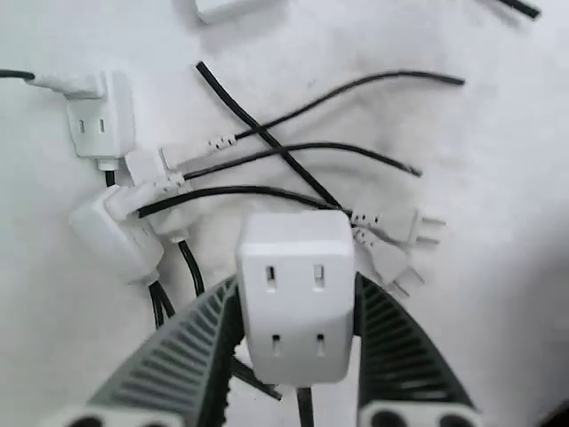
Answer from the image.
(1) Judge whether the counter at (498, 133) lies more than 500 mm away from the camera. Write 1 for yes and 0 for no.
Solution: 0
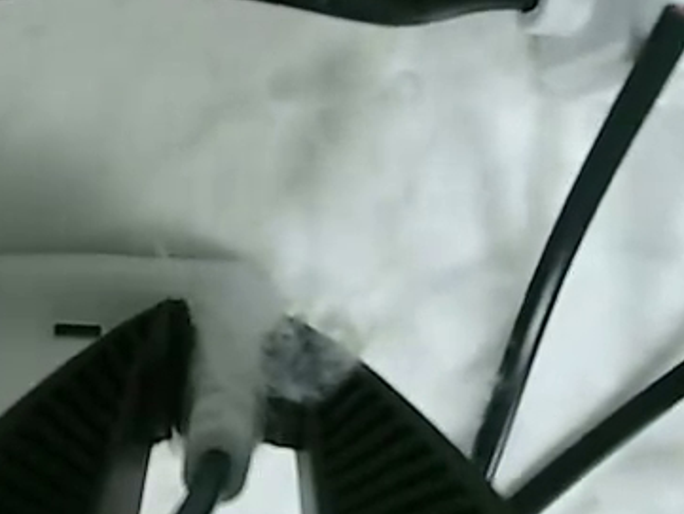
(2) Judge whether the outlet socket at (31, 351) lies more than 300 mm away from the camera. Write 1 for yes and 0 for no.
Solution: 0
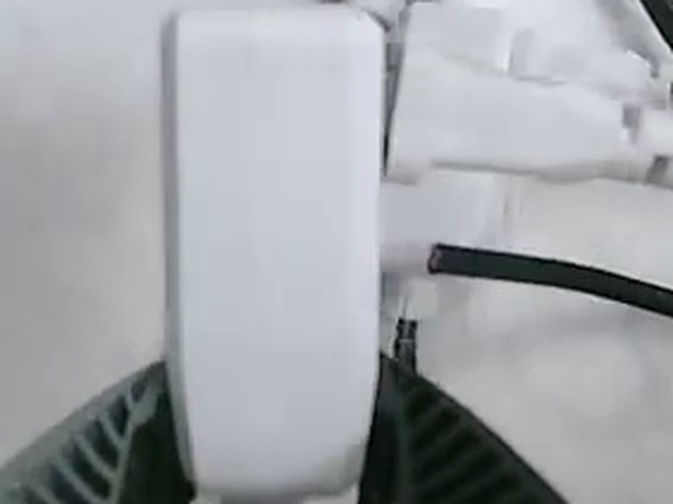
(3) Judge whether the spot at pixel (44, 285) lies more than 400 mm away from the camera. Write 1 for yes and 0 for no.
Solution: 0
